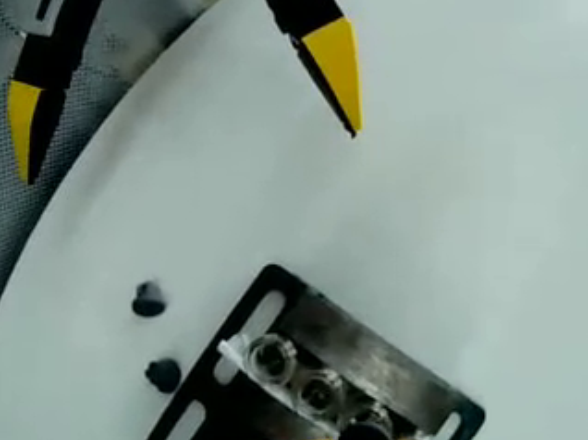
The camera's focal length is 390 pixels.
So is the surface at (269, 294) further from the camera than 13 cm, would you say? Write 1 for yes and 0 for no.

1

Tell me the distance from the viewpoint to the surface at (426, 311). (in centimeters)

18.5 cm

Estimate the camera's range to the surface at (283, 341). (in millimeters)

145 mm

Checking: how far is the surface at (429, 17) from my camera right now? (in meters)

0.241 m

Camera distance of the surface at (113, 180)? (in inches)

9.3 in

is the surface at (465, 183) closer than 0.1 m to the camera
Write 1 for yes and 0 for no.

0

